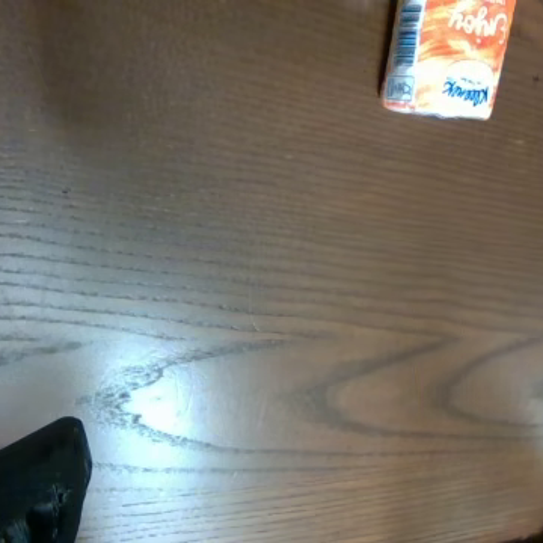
Relative to the gripper, how far over to the left or right is the orange packet located at (451, 32), in cm?
Answer:
right 6.1 cm
Looking down the gripper's axis, how far ahead of the tips is the orange packet located at (451, 32), in cm?
Answer:
17.5 cm
